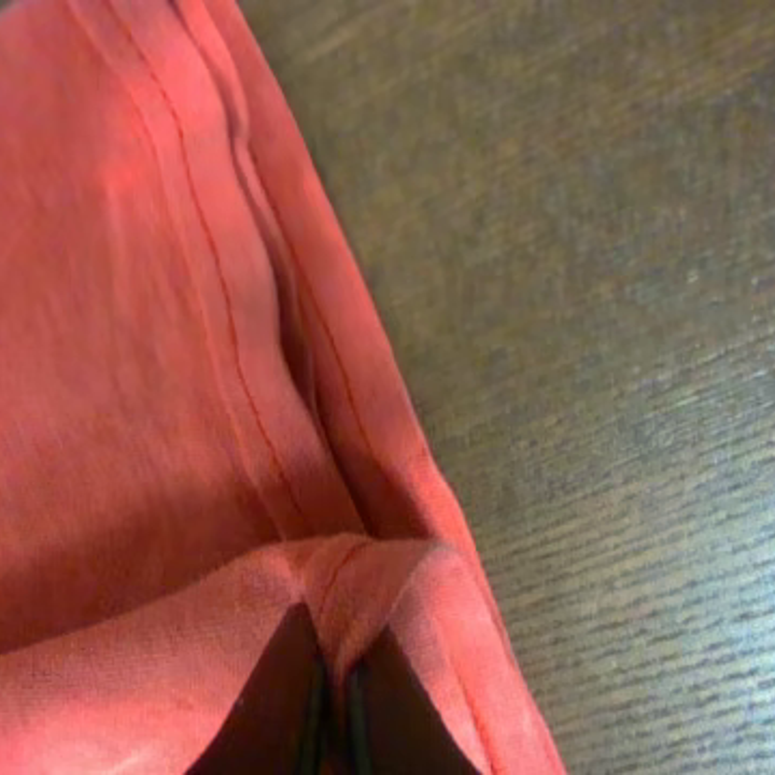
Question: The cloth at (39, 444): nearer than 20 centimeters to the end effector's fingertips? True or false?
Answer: true

